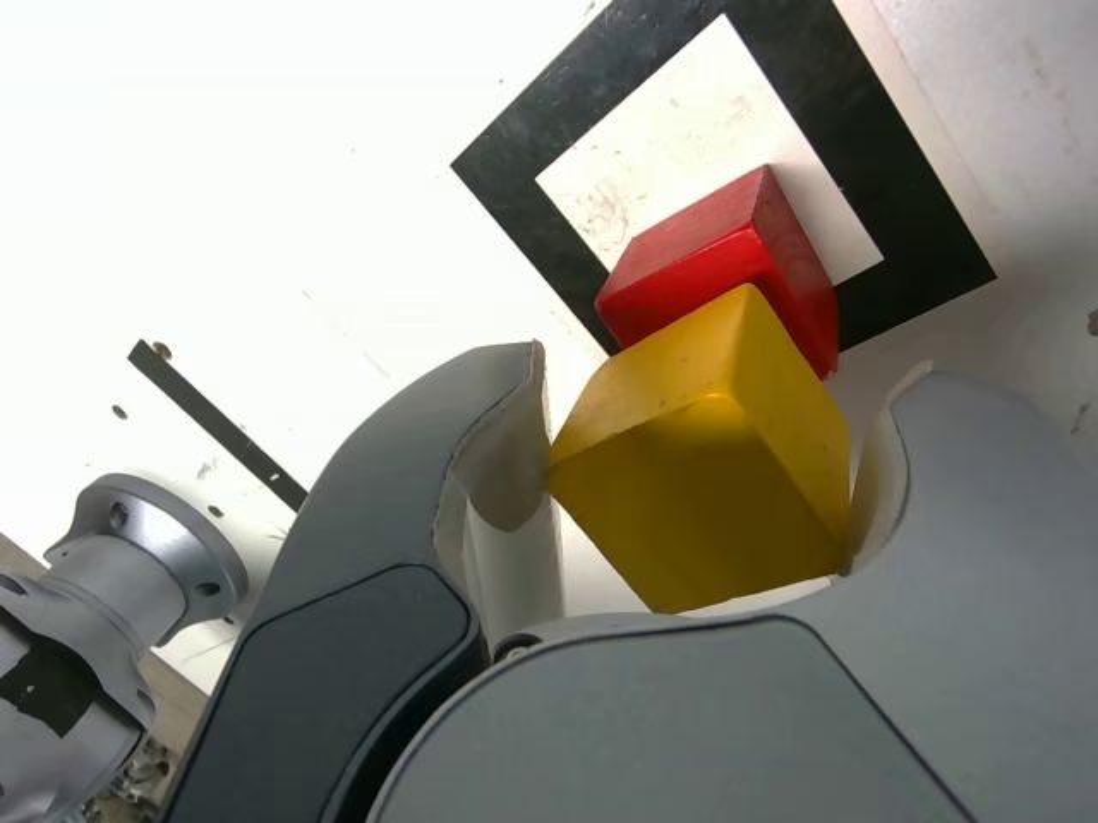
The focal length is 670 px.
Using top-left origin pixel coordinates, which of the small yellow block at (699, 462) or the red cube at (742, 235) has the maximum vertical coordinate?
the small yellow block
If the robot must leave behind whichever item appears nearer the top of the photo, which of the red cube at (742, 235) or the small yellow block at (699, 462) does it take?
the small yellow block
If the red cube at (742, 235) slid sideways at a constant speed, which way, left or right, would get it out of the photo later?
left
